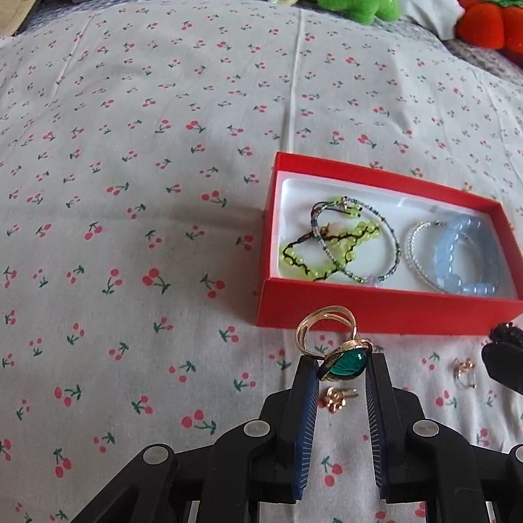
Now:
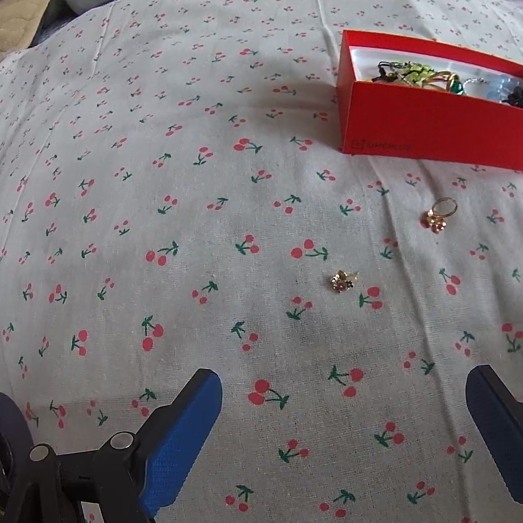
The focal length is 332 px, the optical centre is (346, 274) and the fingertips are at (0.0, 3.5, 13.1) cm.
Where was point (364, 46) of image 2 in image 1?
[302, 173]
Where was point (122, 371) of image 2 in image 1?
[40, 486]
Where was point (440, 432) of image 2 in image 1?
out of view
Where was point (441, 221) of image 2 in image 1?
[341, 400]
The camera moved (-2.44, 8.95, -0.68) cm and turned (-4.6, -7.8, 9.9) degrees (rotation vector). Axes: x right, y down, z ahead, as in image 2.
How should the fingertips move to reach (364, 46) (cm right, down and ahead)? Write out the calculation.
Match in image 1: (302, 173)
Lens distortion: too large to triangulate
Estimated depth ≈ 21.8 cm
Right of the camera ≈ 1.5 cm
Down from the camera ≈ -18.1 cm
From the fingertips = (right, down, depth) - fingertips = (1.5, -18.1, 21.8) - (0.0, 3.5, 13.1) = (1.5, -21.6, 8.7) cm
Would closing now pinch that exact spot? no
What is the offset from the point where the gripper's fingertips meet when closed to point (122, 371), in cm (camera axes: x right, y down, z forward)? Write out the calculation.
Match in image 1: (40, 486)
Lens distortion: too large to triangulate
Estimated depth ≈ 12.9 cm
Right of the camera ≈ -10.9 cm
Down from the camera ≈ 4.7 cm
From the fingertips = (right, down, depth) - fingertips = (-10.9, 4.7, 12.9) - (0.0, 3.5, 13.1) = (-10.9, 1.2, -0.2) cm
Would closing now pinch that exact spot? no
